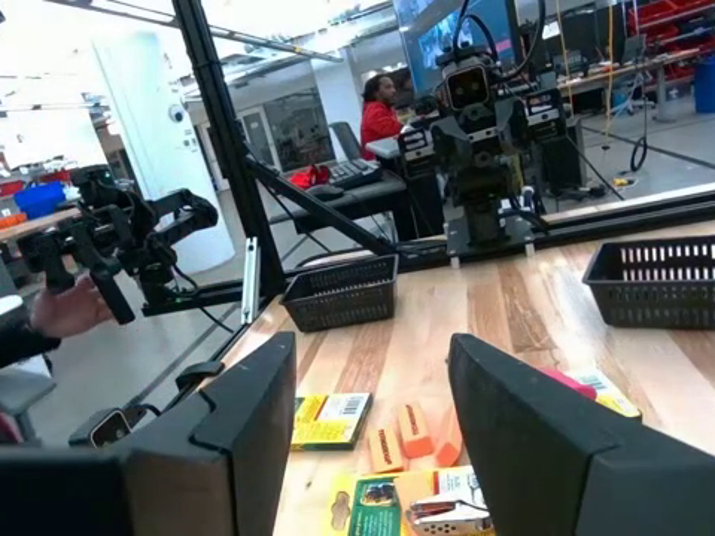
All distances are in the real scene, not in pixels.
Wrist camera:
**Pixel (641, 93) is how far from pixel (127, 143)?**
Straight line: 504 centimeters.

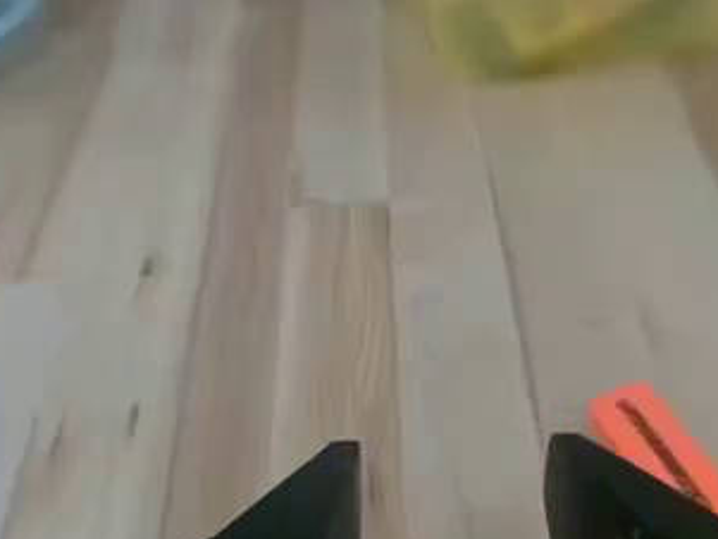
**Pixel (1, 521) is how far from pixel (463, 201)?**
Straight line: 21 centimeters.

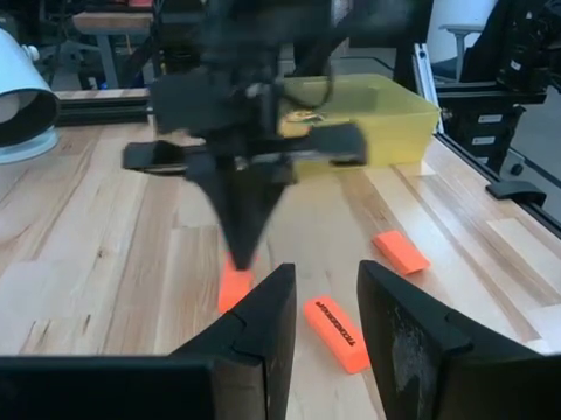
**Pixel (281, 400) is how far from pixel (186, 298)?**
Straight line: 23 centimeters.

